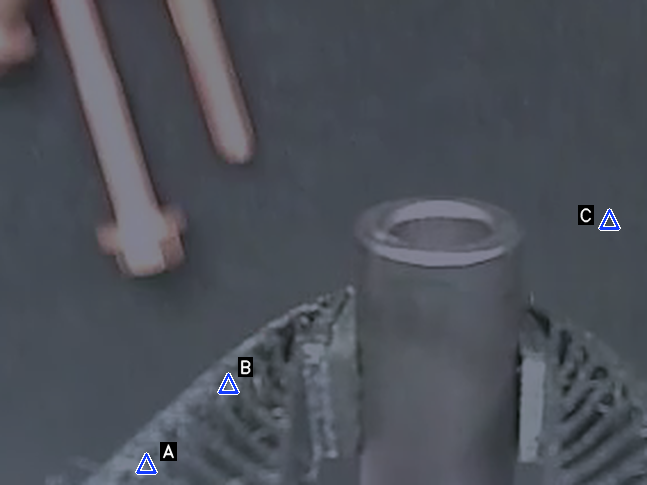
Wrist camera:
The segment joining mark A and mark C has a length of 172 mm.
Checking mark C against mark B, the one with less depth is mark B.
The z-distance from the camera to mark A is 101 mm.
